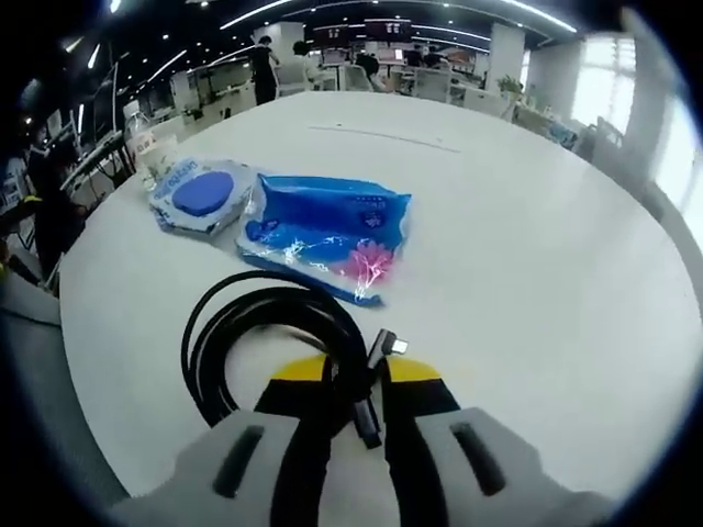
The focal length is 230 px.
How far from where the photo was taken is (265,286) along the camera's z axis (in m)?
0.155

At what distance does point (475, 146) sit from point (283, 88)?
297.5 cm

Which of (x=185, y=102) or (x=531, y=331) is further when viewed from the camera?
(x=185, y=102)

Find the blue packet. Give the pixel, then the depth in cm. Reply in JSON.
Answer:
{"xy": [328, 226], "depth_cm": 17.3}

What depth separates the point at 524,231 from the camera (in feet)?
0.645

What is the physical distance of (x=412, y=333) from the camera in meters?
0.131

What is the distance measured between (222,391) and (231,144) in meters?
0.463

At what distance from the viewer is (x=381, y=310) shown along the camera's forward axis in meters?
0.143

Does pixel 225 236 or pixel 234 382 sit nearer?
pixel 234 382

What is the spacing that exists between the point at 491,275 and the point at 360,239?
0.107 metres

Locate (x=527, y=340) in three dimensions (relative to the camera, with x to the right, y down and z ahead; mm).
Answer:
(118, 57, 120)

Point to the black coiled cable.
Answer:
(265, 331)

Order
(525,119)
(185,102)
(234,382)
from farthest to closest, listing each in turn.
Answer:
(185,102), (525,119), (234,382)

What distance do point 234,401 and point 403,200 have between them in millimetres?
161

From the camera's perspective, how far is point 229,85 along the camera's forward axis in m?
3.381

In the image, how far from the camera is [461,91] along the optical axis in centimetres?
202.9

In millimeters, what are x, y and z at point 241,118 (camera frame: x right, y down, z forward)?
(-373, -459, 588)

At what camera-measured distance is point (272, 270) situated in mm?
166

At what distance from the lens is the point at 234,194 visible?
8.82 inches
